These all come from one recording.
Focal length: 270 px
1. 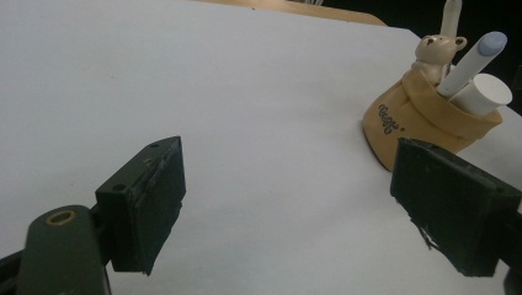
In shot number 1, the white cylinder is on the right.
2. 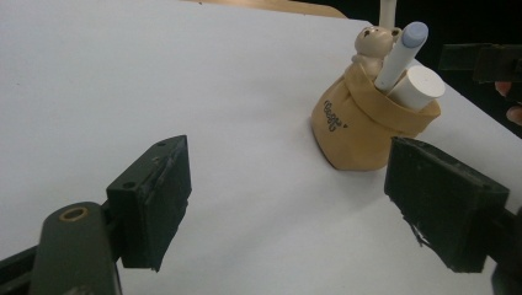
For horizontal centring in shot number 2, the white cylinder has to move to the left.
